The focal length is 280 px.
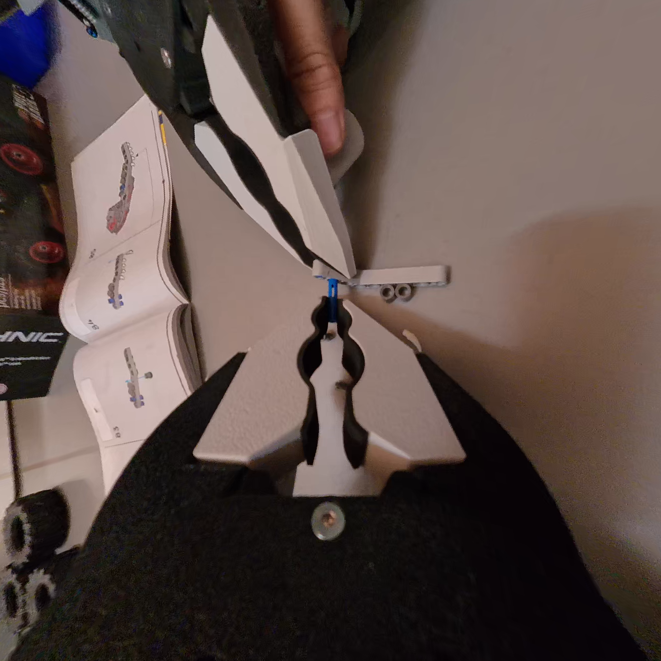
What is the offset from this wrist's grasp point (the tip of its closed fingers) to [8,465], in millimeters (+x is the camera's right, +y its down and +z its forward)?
(-346, 159, 145)

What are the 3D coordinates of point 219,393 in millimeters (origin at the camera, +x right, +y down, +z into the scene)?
(-32, 18, 81)

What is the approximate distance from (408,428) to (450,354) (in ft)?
0.251

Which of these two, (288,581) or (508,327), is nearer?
(288,581)

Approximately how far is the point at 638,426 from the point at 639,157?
107 mm

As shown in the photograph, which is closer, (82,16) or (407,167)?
(407,167)

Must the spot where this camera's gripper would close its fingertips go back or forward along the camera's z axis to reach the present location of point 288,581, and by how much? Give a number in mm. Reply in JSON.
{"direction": "back", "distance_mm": 110}

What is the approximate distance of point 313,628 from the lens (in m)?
0.039

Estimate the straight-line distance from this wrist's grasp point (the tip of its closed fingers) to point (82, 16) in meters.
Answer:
0.312

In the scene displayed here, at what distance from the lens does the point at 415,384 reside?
8.4cm

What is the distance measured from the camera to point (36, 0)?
4.12 inches

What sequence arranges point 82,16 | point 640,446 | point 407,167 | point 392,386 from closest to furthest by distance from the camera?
point 392,386 < point 640,446 < point 407,167 < point 82,16

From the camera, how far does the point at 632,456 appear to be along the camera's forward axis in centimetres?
10.8

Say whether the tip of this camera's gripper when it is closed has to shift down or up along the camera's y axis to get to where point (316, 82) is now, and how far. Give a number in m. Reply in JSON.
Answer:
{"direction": "up", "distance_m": 0.082}

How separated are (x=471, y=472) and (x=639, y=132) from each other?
0.504ft

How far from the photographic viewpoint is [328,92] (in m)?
0.110

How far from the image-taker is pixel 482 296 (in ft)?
0.431

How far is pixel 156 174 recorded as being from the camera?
0.747ft

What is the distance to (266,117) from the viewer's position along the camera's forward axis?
0.099 metres

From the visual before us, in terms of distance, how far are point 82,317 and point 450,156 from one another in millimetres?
291

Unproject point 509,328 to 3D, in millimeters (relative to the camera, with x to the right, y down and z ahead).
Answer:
(82, -1, 126)

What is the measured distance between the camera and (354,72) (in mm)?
163

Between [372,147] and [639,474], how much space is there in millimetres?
192

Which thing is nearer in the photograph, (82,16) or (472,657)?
(472,657)

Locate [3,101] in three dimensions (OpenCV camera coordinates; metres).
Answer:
(-0.318, -0.223, 0.270)

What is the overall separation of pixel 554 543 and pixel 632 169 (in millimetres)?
146

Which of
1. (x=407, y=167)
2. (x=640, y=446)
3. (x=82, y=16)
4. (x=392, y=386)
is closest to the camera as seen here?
(x=392, y=386)
